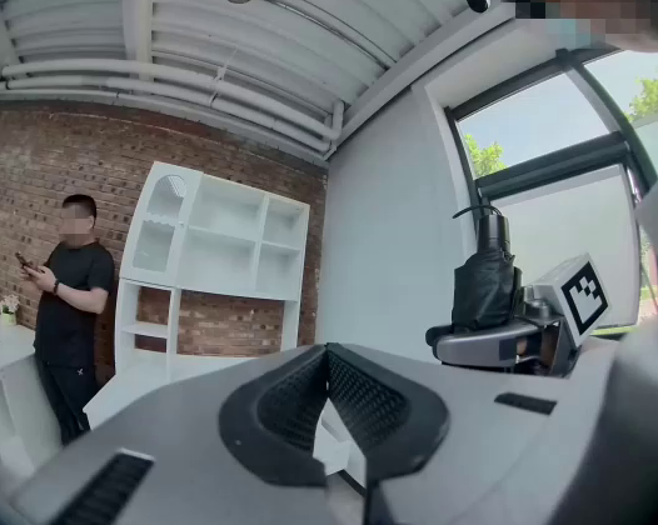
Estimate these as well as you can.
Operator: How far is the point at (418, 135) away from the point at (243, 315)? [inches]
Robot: 64.3
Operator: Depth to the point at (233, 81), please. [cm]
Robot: 104.0
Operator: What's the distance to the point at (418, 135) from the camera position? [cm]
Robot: 92.7
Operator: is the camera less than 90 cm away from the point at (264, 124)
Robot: No
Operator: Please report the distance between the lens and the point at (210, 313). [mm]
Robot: 1113
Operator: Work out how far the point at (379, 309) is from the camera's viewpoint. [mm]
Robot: 1039
